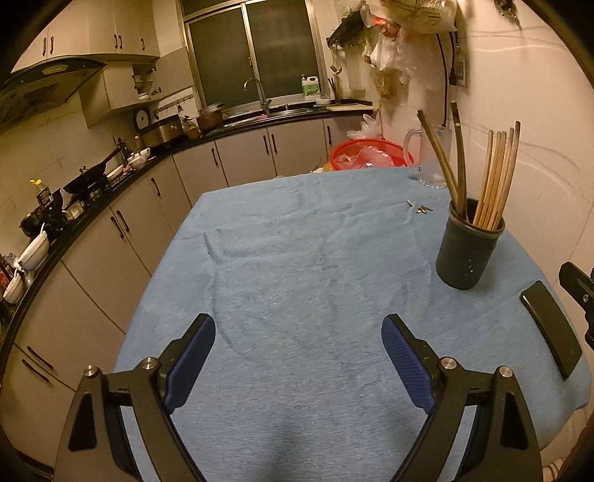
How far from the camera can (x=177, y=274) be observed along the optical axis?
355 mm

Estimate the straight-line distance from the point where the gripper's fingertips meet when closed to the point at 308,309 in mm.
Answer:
145

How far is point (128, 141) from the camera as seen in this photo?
1364 mm

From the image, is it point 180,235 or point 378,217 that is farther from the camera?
point 180,235

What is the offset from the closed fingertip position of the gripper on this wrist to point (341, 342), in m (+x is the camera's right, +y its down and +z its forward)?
(0.050, 0.061, 0.100)

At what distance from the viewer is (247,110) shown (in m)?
1.725

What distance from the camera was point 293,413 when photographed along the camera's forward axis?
0.177 metres

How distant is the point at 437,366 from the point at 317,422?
15.5cm

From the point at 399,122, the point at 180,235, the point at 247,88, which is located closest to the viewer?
the point at 180,235

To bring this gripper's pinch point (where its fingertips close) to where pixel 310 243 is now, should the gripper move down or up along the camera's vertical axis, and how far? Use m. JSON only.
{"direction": "up", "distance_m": 0.053}

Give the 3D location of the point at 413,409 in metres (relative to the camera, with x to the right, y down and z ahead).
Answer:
(0.111, 0.148, 0.157)

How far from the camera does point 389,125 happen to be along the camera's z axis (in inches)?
40.91

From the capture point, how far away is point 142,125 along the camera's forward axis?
142.7 cm

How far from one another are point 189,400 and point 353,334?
0.197m

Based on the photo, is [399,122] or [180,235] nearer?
[180,235]

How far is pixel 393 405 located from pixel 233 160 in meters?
1.599

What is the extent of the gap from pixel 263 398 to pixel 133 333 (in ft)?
0.741

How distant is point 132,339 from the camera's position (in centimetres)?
25.5

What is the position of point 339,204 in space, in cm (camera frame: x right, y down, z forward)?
(8.8, -10.2, 45.1)

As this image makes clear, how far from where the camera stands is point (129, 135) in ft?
4.473

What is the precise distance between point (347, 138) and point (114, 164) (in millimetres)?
1762

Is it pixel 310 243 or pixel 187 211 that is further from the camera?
pixel 187 211

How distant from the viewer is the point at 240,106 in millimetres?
1710

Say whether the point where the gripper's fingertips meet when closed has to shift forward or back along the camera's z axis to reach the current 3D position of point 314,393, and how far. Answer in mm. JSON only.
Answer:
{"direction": "forward", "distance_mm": 60}

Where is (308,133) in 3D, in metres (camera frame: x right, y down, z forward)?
(0.083, -0.790, 1.339)

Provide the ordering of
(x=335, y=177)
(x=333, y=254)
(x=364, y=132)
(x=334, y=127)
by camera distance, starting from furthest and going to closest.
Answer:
(x=334, y=127)
(x=364, y=132)
(x=335, y=177)
(x=333, y=254)

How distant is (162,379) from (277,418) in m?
0.162
